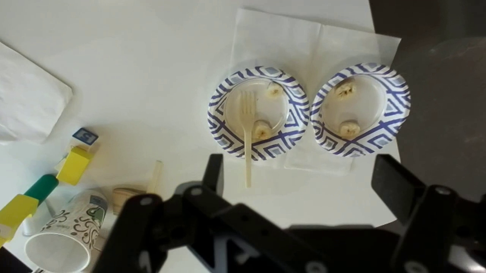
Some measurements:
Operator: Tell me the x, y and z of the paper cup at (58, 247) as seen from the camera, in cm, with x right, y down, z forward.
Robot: (-28.0, 16.6, 41.7)
